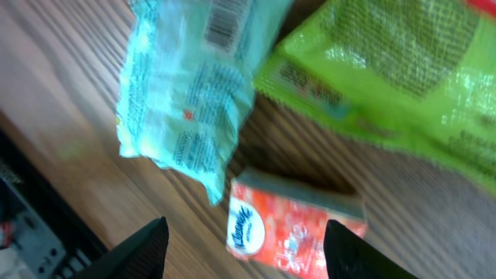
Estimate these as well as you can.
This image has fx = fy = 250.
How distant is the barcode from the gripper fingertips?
0.088 m in a straight line.

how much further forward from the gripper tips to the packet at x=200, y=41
0.058 m more.

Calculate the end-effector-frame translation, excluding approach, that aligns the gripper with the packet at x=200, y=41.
Just 0.022 m left and 0.063 m up.

